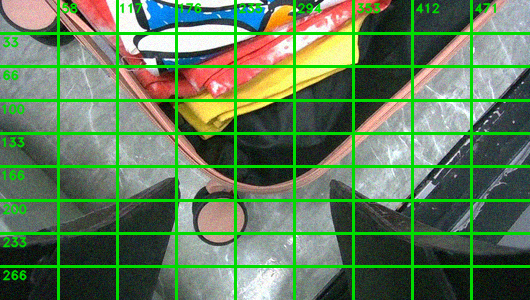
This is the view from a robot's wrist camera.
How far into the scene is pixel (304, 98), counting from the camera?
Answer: Approximately 12.2 inches
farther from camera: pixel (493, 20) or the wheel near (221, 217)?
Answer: Pixel (493, 20)
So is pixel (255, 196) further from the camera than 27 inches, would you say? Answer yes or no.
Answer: No
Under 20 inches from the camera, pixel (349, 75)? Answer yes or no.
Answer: Yes
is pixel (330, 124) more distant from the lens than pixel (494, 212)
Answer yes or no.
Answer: No
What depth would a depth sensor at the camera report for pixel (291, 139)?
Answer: Approximately 11.8 inches
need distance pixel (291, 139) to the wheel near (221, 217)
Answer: Approximately 4.4 inches
